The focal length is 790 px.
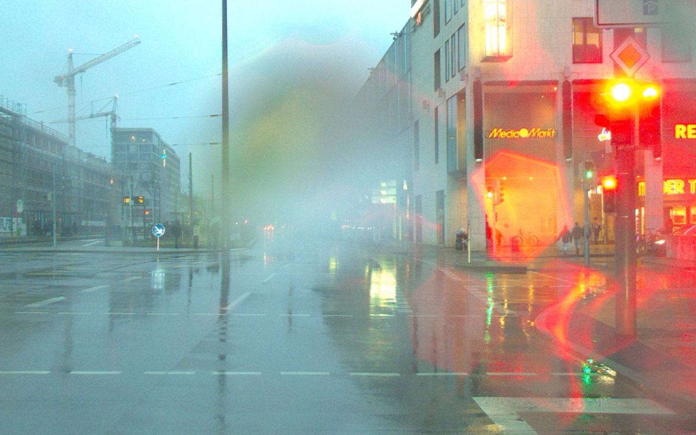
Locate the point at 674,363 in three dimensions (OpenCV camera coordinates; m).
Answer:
(3.51, 1.50, 8.61)

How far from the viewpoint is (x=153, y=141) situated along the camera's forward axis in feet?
127

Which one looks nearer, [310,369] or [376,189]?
[310,369]

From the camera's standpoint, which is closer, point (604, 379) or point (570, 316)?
point (604, 379)

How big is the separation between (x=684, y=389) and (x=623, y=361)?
1.62 meters

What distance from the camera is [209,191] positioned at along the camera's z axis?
39.4 meters

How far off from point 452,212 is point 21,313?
40.7m

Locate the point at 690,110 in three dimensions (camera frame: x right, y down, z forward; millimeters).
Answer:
(21036, -6264, 49279)

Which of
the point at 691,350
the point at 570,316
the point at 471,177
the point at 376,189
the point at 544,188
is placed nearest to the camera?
the point at 691,350

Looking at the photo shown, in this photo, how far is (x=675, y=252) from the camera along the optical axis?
2754cm

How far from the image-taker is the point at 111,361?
8.35m

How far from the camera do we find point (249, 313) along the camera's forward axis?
13.0 meters

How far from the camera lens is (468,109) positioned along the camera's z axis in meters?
46.0

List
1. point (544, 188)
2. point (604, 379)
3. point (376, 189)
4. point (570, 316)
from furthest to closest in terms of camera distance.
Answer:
point (376, 189), point (544, 188), point (570, 316), point (604, 379)

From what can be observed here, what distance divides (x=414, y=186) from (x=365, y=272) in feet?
24.5

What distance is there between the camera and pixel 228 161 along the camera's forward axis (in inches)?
1786

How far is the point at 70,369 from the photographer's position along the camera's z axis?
25.8 feet

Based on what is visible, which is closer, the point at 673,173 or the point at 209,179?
the point at 209,179

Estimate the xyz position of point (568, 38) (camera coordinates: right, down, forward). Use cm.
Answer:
(303, -234, 1097)

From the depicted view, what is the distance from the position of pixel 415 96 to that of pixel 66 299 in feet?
163

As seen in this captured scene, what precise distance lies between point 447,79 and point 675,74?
13537 millimetres

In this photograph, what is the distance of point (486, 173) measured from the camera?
4930 cm

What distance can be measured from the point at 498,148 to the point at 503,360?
4113 centimetres
